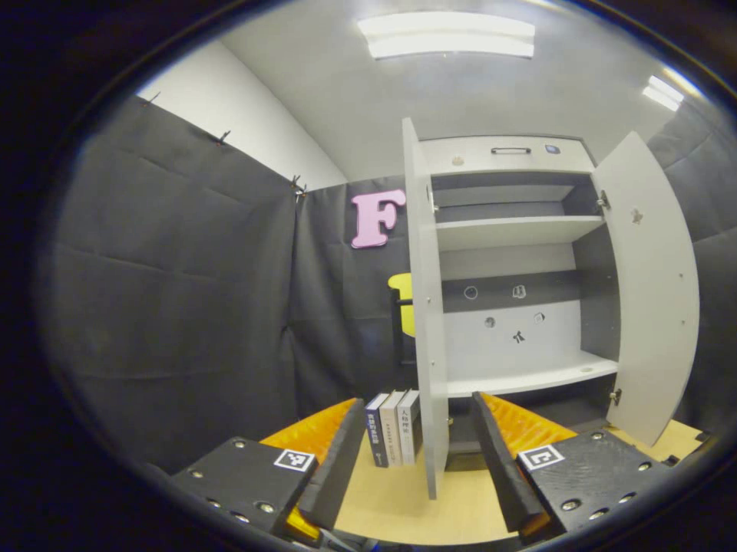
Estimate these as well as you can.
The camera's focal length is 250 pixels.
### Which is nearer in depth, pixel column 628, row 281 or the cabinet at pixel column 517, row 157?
pixel column 628, row 281

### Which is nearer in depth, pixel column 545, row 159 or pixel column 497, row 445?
pixel column 497, row 445

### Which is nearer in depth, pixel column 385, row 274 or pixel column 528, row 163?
pixel column 528, row 163

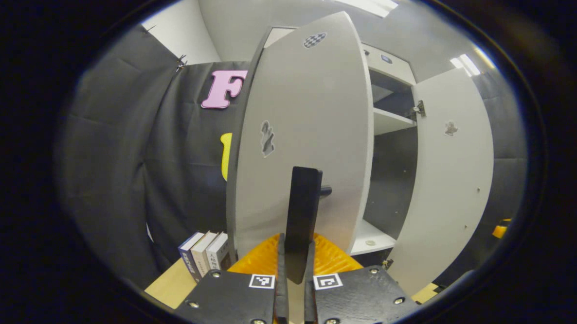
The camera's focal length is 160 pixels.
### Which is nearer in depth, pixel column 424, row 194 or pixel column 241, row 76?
pixel column 424, row 194

